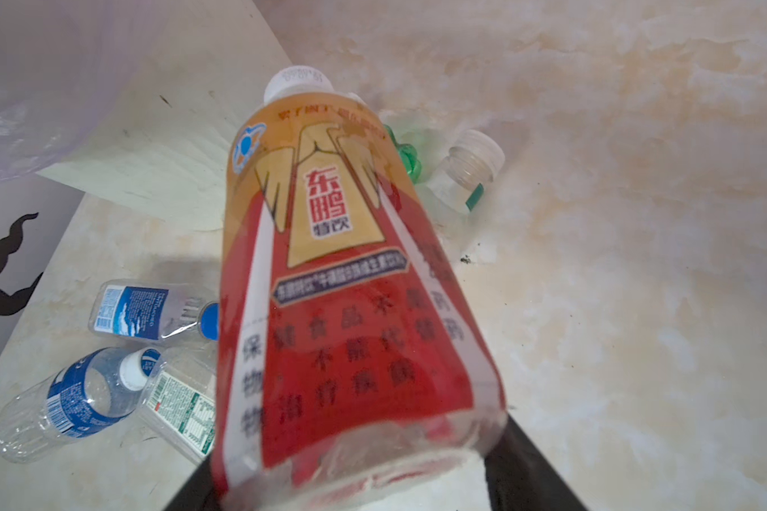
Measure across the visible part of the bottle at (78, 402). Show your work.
Actual size ≈ 6.0 cm
Edge pixels: (62, 369), (94, 433)
Size in the image = √((94 - 62)² + (433 - 369)²) = 72 px
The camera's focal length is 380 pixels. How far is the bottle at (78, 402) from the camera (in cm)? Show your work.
Distance = focal length · actual size / size in the image = 380 · 6.0 / 72 = 31.7 cm
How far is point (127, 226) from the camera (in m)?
0.476
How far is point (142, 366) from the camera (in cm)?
33.6
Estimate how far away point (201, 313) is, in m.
0.333
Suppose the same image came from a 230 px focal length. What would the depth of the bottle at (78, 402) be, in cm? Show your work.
Distance = focal length · actual size / size in the image = 230 · 6.0 / 72 = 19.2 cm
